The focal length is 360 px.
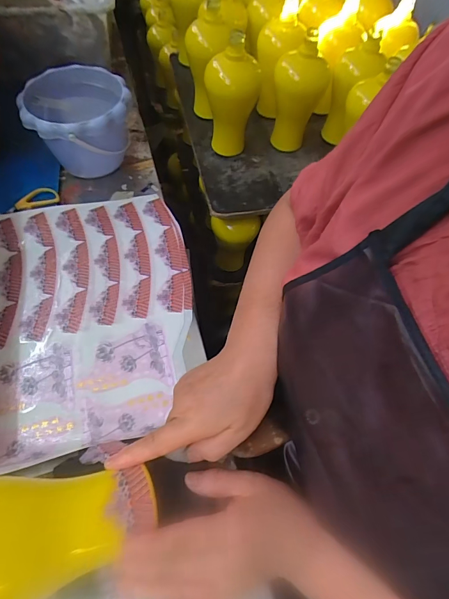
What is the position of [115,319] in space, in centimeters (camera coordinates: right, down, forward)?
(-14.2, 2.6, 46.3)

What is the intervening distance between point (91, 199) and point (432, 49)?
0.482 metres

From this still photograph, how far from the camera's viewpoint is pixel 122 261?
51.6cm

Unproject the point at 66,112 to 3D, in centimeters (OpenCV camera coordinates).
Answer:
(-25.8, -30.4, 58.0)

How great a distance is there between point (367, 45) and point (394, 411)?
0.708 meters

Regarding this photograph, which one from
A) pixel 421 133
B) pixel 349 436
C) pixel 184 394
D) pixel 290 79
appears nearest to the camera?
pixel 421 133

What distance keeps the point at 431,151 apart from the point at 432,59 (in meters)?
0.058

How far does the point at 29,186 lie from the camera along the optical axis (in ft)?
1.841

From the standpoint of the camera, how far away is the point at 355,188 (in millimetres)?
261

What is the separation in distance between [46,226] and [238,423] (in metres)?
0.425

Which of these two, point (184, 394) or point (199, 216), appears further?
point (199, 216)

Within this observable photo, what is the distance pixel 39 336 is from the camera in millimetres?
448

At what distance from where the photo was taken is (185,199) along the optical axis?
1.158 meters

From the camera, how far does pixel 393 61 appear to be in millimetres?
552

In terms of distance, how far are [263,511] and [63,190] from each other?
1.776 feet

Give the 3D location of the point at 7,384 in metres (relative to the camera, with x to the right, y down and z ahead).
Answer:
(-0.254, 0.100, 0.417)

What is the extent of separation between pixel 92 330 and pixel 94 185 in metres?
0.267

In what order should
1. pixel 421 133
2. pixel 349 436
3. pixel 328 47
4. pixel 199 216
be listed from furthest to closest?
1. pixel 199 216
2. pixel 328 47
3. pixel 349 436
4. pixel 421 133

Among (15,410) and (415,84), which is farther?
(15,410)

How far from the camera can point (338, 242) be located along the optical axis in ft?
0.908

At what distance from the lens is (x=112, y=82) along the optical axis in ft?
1.807

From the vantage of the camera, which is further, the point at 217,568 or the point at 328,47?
the point at 328,47

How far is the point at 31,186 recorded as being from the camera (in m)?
0.564
